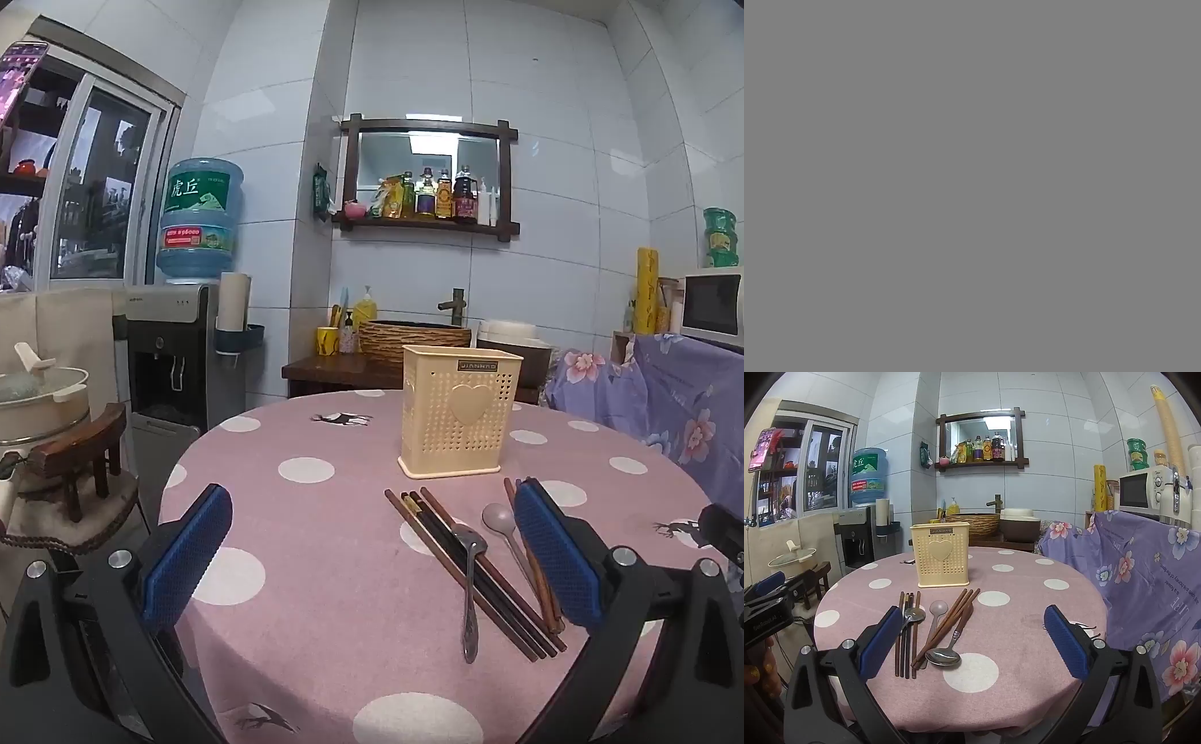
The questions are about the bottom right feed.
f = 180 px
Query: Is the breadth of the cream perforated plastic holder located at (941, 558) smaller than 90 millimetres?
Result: nope
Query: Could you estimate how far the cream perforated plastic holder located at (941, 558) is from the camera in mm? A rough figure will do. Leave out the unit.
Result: 421
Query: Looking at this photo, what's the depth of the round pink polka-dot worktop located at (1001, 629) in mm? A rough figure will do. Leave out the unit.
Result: 276
